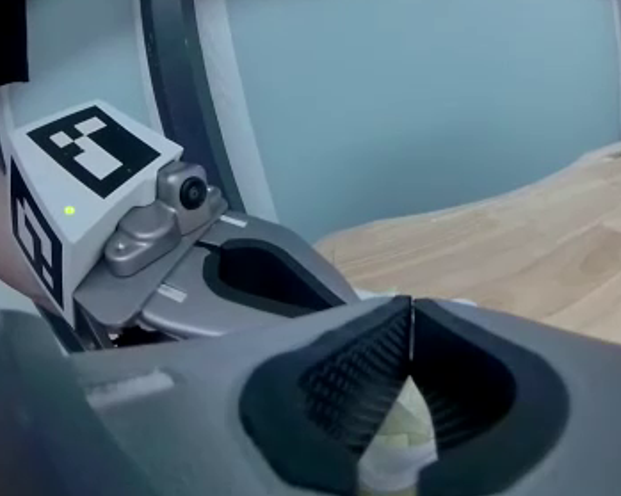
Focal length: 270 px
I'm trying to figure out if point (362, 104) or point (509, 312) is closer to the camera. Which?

Point (509, 312)

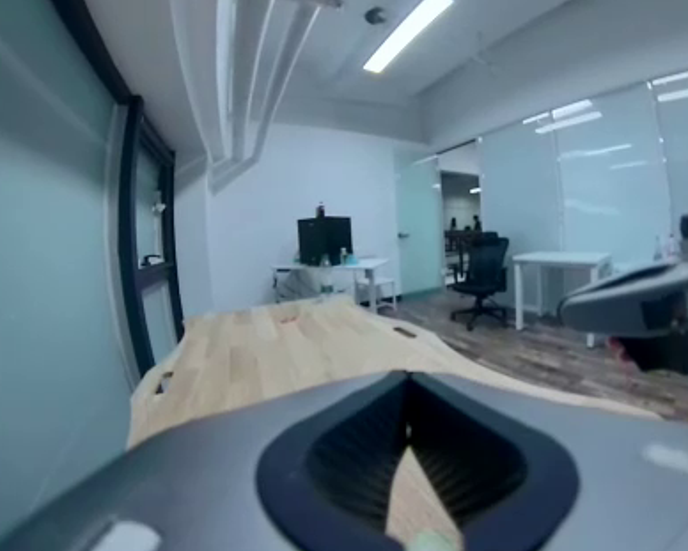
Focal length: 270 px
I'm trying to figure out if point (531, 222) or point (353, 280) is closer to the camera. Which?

Point (531, 222)

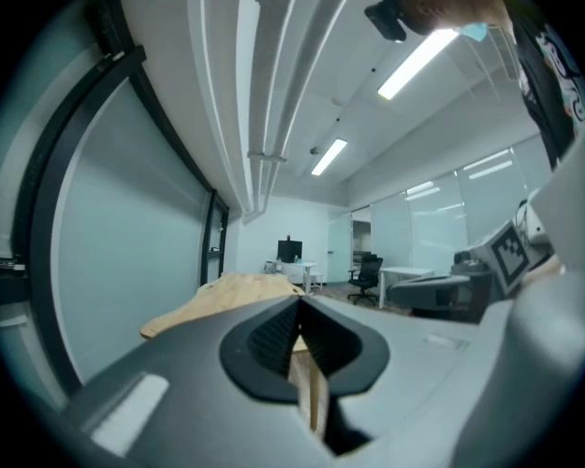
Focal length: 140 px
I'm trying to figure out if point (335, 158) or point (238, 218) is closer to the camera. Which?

Point (238, 218)

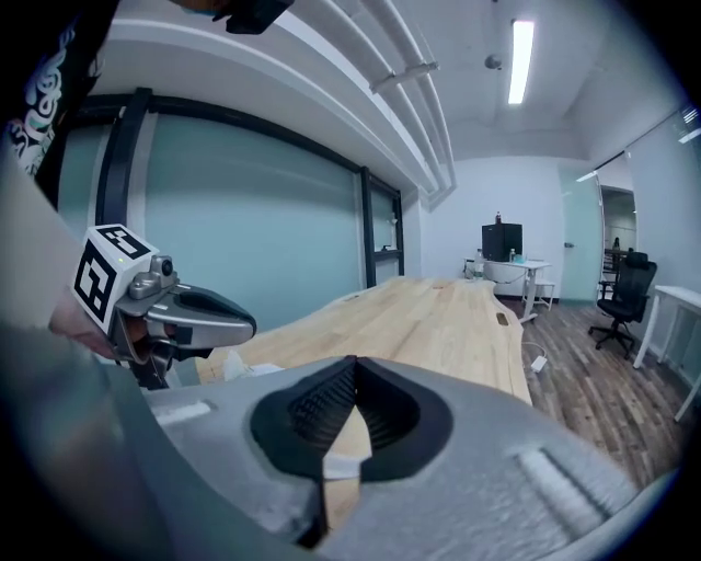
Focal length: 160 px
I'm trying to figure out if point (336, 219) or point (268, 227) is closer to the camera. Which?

Point (268, 227)

